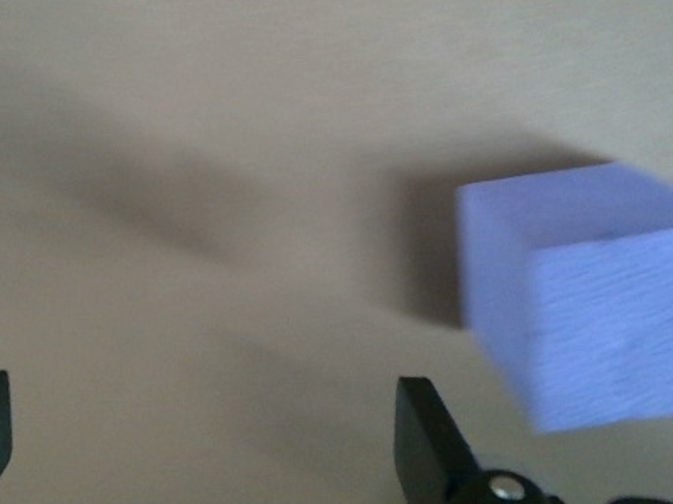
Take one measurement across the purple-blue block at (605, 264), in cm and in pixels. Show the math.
Actual size ≈ 8.1 cm
Edge pixels: (592, 166), (626, 417)
Size in pixels = sqrt((626 - 592)^2 + (417 - 166)^2) = 253 px
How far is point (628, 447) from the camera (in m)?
0.258
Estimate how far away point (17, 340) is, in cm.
24.3
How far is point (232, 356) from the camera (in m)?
0.246
